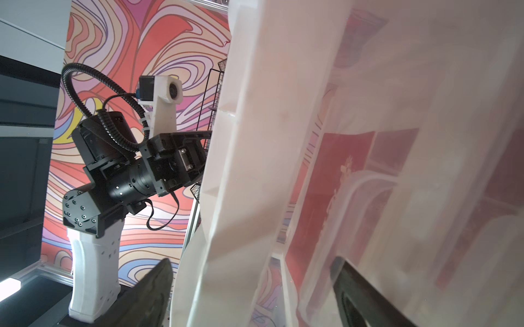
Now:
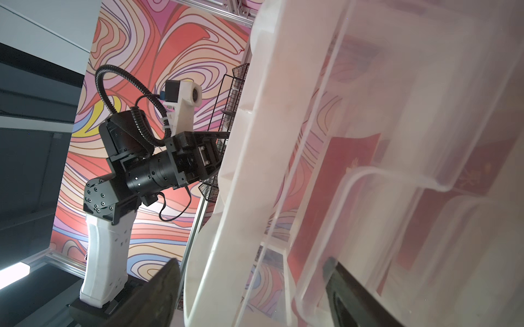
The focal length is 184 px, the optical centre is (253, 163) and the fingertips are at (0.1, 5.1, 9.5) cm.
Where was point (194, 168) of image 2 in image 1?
[176, 174]
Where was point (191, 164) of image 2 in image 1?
[174, 169]
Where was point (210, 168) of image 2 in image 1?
[193, 173]
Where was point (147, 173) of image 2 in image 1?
[128, 181]
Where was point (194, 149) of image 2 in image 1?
[174, 153]
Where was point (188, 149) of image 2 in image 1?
[166, 153]
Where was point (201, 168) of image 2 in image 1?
[183, 174]
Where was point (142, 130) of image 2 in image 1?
[113, 135]
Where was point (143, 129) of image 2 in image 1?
[115, 133]
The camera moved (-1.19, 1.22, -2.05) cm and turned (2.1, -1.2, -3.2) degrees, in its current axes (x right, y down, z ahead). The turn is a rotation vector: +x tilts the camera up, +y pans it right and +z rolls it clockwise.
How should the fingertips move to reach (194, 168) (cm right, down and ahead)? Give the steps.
In image 1: (176, 174)
Lens distortion: small
Without the rotation = (176, 174) rotated by (-2.1, 1.2, 3.2) degrees = (180, 176)
Parallax in x = 180 - 194 = -14 px
Pixels from centre = 180 - 253 = -73 px
Depth = (focal length × move right - pixels from centre × move ahead) / parallax = (184 × (-1.19) - (-73) × (-2.05)) / (-14) = (-218.96 - 149.65) / (-14) = -368.61 / (-14) = 26.3 cm
Right of the camera = (x - centre x) × depth / focal length = (194 - 253) × 26.3 / 184 = -8.4 cm
Down from the camera = (y - centre y) × depth / focal length = (168 - 163) × 26.3 / 184 = 0.7 cm
Offset = (right, down, depth) - fingertips = (-8.4, 0.7, 26.3) - (0.1, 5.1, 9.5) = (-8.5, -4.4, 16.8) cm
Between the fingers? no
